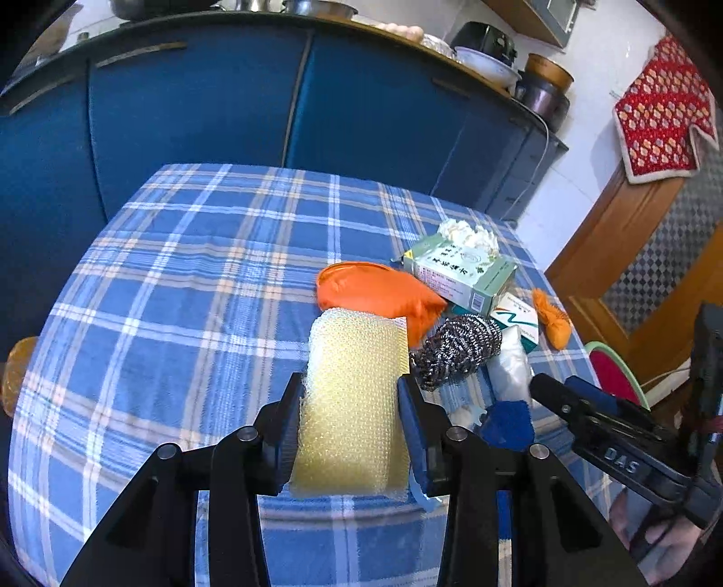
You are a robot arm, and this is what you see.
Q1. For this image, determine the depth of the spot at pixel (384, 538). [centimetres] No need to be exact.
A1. 11 cm

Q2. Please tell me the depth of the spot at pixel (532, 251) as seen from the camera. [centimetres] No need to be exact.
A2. 124 cm

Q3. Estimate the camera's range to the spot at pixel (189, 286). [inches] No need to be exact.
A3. 7 in

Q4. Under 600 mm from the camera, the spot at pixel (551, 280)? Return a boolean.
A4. false

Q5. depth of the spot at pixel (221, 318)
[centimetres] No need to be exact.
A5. 18 cm

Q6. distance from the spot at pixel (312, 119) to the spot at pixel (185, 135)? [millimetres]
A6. 238 mm

